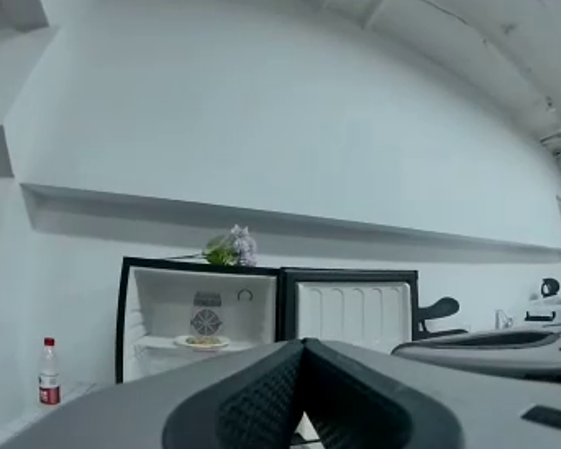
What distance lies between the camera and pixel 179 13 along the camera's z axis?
1.034 m

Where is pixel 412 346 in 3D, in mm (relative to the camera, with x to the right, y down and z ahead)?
(75, 71, 123)

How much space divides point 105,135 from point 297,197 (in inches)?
30.88

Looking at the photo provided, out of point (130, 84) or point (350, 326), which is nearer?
point (350, 326)

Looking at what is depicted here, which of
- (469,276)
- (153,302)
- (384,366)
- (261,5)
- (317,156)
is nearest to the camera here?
(384,366)

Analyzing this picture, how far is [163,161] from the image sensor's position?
2.802 feet

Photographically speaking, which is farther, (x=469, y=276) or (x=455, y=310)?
(x=469, y=276)

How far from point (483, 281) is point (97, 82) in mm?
2449

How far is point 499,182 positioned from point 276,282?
2028 mm

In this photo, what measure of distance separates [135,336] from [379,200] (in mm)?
1078

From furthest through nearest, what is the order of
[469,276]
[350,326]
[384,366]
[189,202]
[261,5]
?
[469,276] → [261,5] → [189,202] → [350,326] → [384,366]

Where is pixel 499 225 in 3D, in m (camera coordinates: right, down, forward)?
(1.565, 0.008, 1.406)

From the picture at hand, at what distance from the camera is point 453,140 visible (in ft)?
4.748

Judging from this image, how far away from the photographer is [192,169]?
88.1cm

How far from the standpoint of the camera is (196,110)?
0.936m

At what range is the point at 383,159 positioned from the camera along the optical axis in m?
1.174

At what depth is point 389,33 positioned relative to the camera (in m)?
1.544

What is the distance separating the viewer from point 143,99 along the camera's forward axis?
2.888 feet

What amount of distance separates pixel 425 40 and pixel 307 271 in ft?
7.074

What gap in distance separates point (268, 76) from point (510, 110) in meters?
2.862

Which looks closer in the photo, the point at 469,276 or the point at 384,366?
the point at 384,366

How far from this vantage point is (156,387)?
66 millimetres

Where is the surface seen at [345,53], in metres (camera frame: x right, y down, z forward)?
(0.388, -1.063, 1.316)
